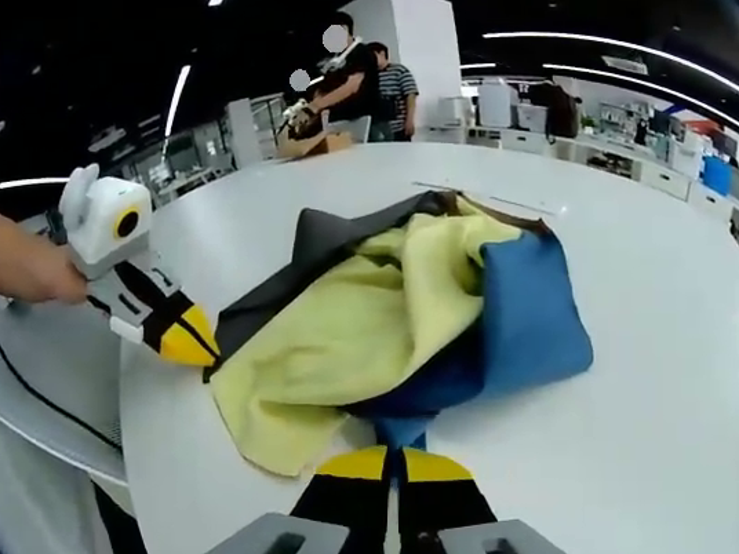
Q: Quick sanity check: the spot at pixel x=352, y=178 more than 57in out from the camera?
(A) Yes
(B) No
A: B
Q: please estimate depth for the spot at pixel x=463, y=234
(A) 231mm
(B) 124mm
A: A
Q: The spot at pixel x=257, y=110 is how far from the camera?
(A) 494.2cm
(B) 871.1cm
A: A
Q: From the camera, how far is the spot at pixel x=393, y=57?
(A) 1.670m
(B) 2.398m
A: B
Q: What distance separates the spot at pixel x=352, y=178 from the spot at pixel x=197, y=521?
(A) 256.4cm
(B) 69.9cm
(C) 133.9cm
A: B
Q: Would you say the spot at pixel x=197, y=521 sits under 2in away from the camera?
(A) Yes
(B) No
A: B
